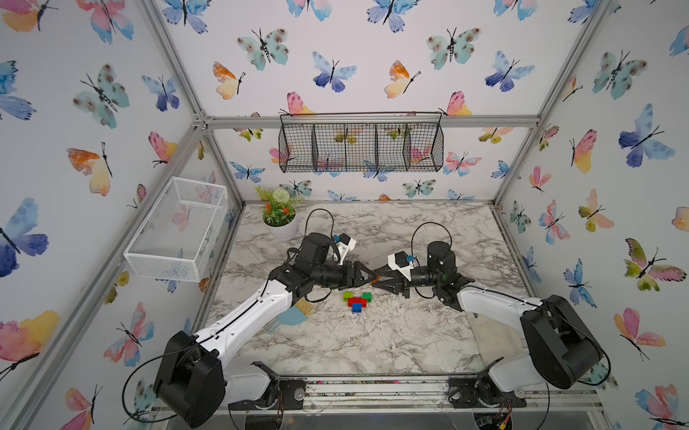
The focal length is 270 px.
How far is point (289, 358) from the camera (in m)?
0.82
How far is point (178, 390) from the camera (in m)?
0.42
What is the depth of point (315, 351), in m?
0.83
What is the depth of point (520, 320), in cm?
47.0
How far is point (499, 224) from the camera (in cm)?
119.1
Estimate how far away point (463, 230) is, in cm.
113.4
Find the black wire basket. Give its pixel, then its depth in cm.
(368, 141), 99.1 cm
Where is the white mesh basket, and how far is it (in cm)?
(182, 228), 88.0 cm
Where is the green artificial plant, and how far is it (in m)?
(279, 209), 0.993 m
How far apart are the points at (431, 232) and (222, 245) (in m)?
0.88
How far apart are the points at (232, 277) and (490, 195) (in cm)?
115.7
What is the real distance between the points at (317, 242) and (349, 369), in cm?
43.7
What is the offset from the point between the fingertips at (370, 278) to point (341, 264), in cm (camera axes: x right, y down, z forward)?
-7.8, -4.6, -4.7
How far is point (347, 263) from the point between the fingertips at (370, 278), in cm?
11.1
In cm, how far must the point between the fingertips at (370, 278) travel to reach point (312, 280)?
20.0
